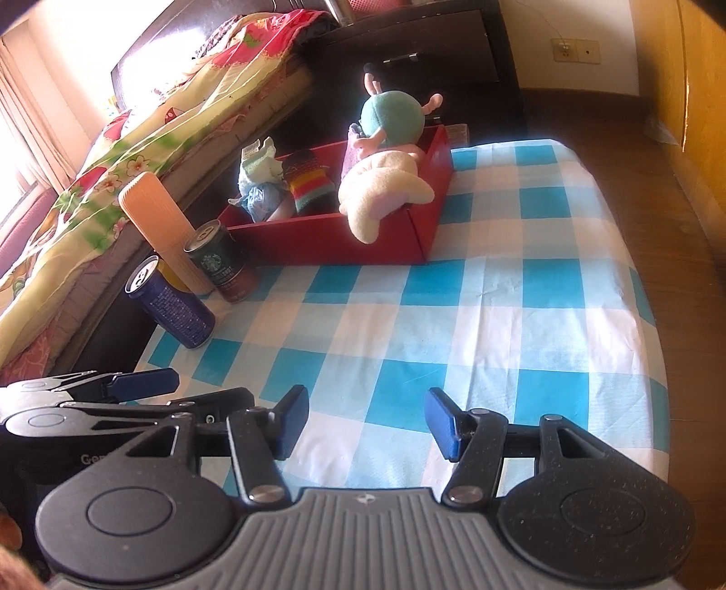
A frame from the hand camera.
<question>In the actual world, the surface at [414, 53] is how far from the plush at [385, 190]?
Options: 1441 millimetres | 673 millimetres</question>
<answer>673 millimetres</answer>
<question>In the actual world, the box at [340, 240] is how far from the surface at [534, 194]?
Options: 469 millimetres | 108 millimetres | 225 millimetres</question>
<answer>225 millimetres</answer>
<question>In the actual world, the surface at [166, 475] is how far from the surface at [523, 449]?
Options: 87 millimetres | 166 millimetres | 318 millimetres</question>
<answer>87 millimetres</answer>
<question>In the actual world, the surface at [465, 88] is how far from the surface at [385, 280]?
Options: 680 millimetres | 340 millimetres | 1359 millimetres | 2715 millimetres</question>
<answer>680 millimetres</answer>
<question>I'd like the distance from the camera to the surface at [385, 280].
Options: 335 millimetres | 166 millimetres | 82 millimetres</question>
<answer>335 millimetres</answer>
<question>Of the two, the plush at [385, 190] and the box at [340, 240], which is closest to the camera?
Options: the plush | the box</question>
<answer>the plush</answer>
